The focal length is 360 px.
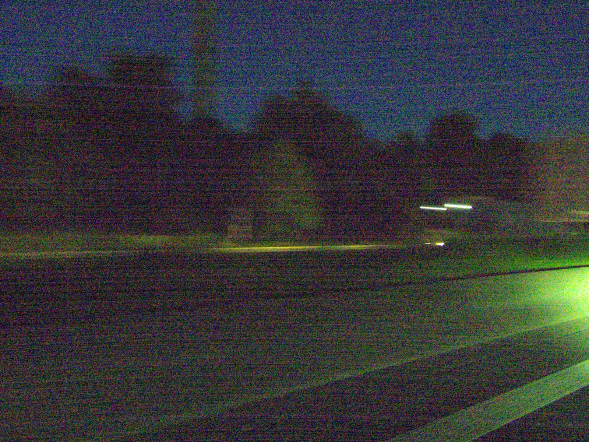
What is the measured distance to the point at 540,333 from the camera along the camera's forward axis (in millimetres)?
5481

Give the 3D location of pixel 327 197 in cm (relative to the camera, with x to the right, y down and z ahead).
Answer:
(331, -228, 3713)

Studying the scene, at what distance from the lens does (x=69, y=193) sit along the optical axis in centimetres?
2091

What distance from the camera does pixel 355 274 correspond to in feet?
14.4

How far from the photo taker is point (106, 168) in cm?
2281

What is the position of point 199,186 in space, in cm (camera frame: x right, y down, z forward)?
(-755, -263, 2842)

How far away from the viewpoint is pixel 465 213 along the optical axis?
26024 millimetres

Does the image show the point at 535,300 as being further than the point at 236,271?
Yes

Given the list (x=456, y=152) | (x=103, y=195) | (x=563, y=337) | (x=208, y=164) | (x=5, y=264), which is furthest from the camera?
(x=456, y=152)

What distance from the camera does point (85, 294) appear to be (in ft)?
10.2

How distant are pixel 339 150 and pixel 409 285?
30646 millimetres

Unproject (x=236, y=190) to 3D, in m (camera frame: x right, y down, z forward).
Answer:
(-4.78, -2.38, 29.38)

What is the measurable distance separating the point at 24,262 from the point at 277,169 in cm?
2414

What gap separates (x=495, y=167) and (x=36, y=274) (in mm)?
59000

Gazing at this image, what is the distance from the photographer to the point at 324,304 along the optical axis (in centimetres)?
369

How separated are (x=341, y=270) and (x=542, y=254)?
5.01 metres

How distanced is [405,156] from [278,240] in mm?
23022

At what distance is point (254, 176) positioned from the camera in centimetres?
2806

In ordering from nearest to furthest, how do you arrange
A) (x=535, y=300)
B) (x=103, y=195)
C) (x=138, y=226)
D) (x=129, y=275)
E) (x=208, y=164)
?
(x=129, y=275)
(x=535, y=300)
(x=138, y=226)
(x=103, y=195)
(x=208, y=164)

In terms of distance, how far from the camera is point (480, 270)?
5523 mm

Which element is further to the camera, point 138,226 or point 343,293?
point 138,226

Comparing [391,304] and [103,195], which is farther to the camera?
[103,195]

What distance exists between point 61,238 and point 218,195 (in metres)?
11.4
